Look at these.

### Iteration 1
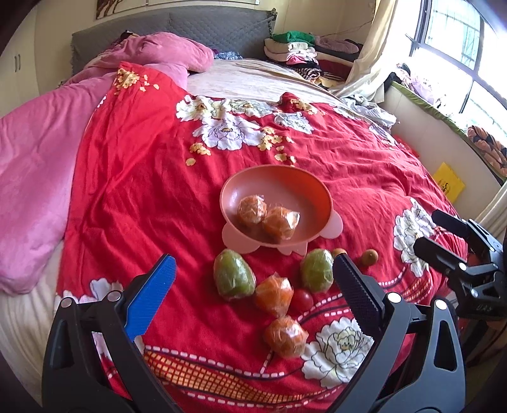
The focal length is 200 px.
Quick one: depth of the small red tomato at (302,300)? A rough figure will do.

7 inches

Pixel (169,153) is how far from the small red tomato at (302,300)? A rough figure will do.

12 inches


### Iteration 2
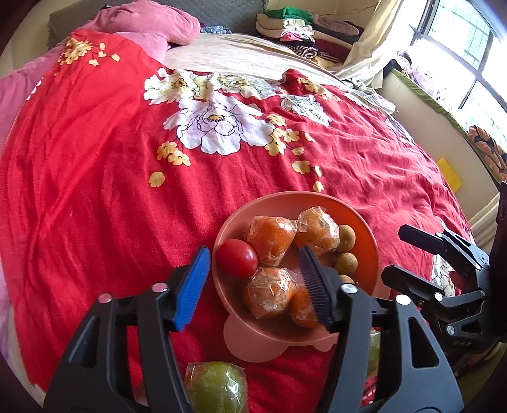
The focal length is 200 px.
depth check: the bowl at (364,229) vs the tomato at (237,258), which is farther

the bowl


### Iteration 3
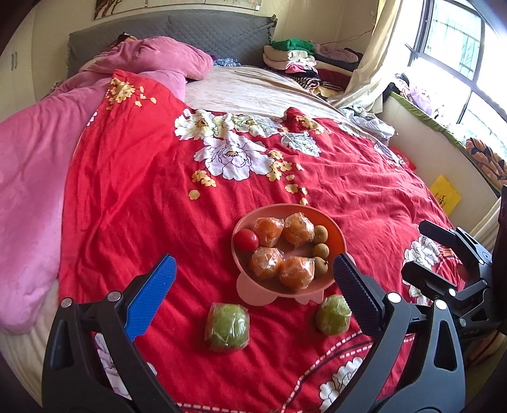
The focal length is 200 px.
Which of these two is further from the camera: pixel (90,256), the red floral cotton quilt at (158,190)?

the red floral cotton quilt at (158,190)

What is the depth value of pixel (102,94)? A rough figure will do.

10 inches

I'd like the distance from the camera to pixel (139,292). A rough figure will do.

3 inches

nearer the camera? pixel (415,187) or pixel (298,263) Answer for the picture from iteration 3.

pixel (298,263)

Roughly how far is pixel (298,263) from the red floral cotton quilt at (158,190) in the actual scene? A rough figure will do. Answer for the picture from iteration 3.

9 inches

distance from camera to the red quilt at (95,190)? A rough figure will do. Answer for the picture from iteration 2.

6 inches

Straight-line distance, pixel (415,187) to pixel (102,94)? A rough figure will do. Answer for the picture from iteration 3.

31 inches

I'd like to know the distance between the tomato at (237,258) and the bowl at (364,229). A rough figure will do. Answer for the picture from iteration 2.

5 inches

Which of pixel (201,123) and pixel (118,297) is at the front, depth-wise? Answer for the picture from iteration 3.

pixel (118,297)

